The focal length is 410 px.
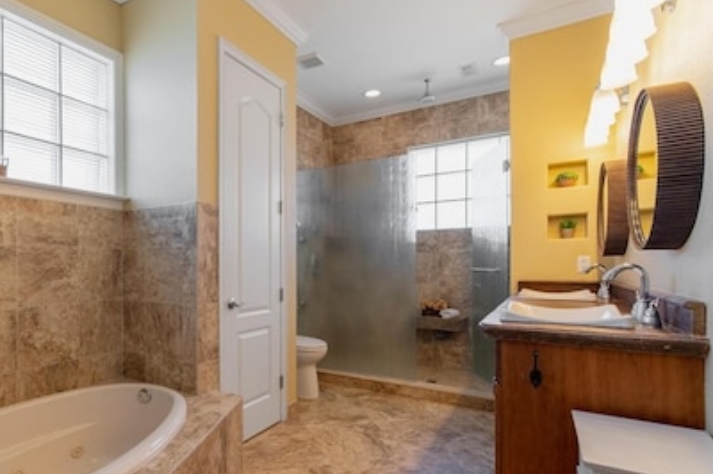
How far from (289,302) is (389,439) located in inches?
42.8

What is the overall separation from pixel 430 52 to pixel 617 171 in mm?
1741

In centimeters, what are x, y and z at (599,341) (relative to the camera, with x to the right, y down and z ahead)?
(70, 32, 137)

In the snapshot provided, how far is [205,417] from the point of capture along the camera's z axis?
1673mm

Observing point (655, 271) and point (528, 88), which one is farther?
point (528, 88)

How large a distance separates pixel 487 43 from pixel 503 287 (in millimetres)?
1860

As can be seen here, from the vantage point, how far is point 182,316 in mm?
2034

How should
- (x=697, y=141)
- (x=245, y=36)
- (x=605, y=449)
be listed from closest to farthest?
(x=605, y=449) < (x=697, y=141) < (x=245, y=36)

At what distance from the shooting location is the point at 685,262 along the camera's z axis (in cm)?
157

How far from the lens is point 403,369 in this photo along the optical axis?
139 inches

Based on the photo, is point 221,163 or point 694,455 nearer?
point 694,455

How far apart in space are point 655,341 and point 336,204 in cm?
284

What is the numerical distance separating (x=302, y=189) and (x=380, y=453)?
228 centimetres

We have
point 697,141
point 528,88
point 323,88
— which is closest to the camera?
point 697,141

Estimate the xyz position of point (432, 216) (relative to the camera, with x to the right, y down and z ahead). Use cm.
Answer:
(68, -18, 429)

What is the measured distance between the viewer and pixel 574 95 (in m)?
2.98

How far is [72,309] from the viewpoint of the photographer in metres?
1.90

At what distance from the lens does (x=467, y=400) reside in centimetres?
321

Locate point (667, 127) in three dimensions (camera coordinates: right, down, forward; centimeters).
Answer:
(93, -33, 151)

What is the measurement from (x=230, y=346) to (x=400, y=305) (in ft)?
5.74

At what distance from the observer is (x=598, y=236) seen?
2.79 metres

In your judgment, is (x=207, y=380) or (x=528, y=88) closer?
(x=207, y=380)

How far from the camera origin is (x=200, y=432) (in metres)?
1.54
